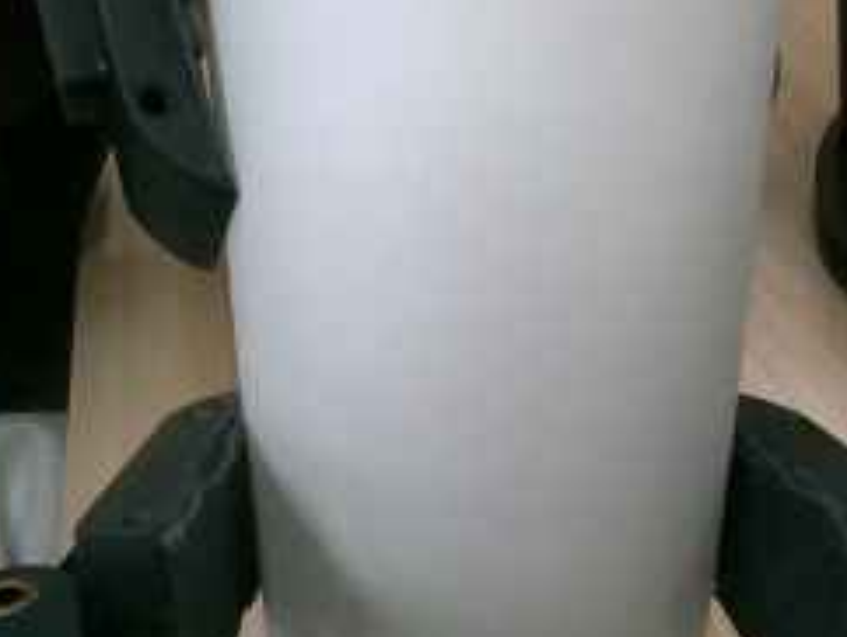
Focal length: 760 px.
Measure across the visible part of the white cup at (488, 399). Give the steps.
Actual size ~ 5.1 cm
Edges: (246, 399), (733, 399)
Size in pixels = 733 - 246 = 487 px
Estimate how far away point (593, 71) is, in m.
0.062
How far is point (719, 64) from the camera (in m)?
0.066
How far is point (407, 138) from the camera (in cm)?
6.4
